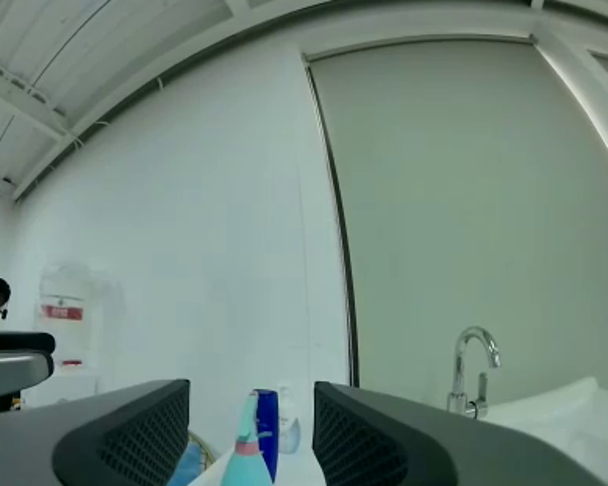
In this image, the depth of the surface at (357, 336) is roughly 28 inches.
Of the two, the surface at (203, 374) and the surface at (168, 268), the one nearest the camera is the surface at (203, 374).
The surface at (314, 127) and the surface at (157, 419) differ in depth, and the closer of them is the surface at (157, 419).
The additional distance from the camera to the surface at (64, 85), beyond the surface at (322, 132), is 8 inches.
